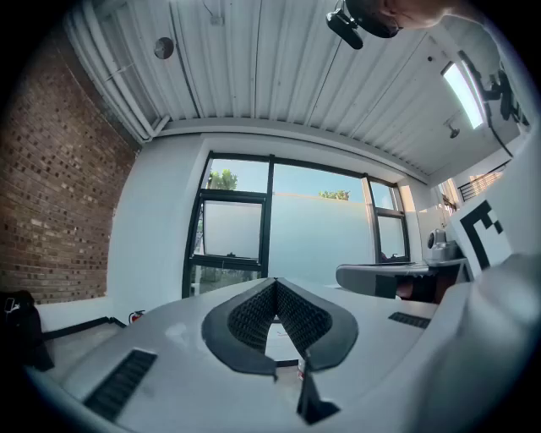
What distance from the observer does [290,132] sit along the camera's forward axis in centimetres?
148.9

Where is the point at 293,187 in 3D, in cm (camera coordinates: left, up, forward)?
(-29.0, 39.4, 175.3)

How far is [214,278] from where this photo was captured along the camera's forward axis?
1.390 meters

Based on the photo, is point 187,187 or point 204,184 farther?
point 204,184

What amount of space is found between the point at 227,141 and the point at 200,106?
24.57 inches

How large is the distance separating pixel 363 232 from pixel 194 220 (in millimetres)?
2350

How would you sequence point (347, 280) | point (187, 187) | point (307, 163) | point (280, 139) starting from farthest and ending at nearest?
point (307, 163)
point (280, 139)
point (187, 187)
point (347, 280)

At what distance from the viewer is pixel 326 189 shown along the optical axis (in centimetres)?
183.2

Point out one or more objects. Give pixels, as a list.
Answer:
- black-framed window [270,221]

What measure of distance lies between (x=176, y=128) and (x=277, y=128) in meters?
1.426

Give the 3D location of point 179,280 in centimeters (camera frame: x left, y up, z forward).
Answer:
(102.1, -71.2, 112.4)

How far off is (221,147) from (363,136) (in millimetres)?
2176

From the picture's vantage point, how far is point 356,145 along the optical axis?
1603 mm

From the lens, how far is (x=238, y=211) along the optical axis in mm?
1668

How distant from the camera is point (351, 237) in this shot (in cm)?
166.5

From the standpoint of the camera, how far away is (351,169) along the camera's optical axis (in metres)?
1.929

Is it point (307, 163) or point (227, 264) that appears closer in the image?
point (227, 264)

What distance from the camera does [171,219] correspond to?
1.126 meters
